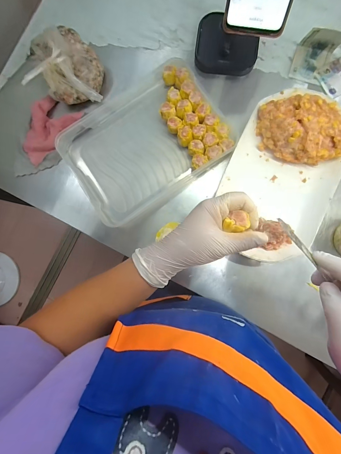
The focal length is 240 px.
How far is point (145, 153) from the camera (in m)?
0.45
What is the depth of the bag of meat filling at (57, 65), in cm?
46.6
